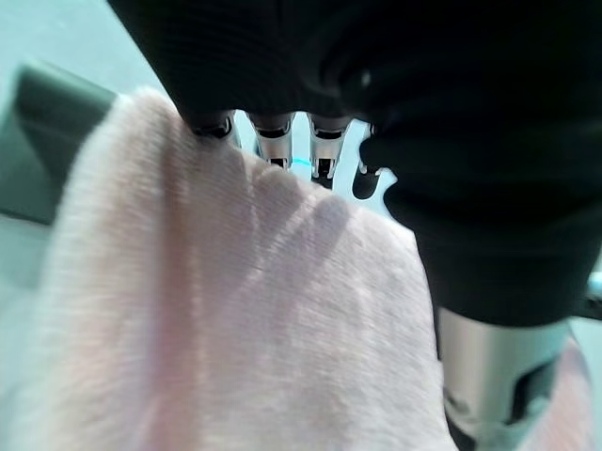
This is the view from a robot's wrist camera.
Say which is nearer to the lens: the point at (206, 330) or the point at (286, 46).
Depth-wise, of the point at (206, 330) and the point at (286, 46), the nearer is the point at (286, 46).
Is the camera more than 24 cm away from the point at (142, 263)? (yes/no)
no
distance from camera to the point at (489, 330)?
In camera coordinates, the point at (489, 330) has a depth of 6.9 cm.
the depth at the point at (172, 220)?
The point at (172, 220) appears at a camera distance of 13.7 cm.
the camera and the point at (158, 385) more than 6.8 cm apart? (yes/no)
yes
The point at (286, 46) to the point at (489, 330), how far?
The point at (489, 330) lies at a distance from the point at (286, 46) of about 7.9 cm.
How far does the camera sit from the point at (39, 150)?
From the viewpoint of this photo, the point at (39, 150) is 11.7 cm away.
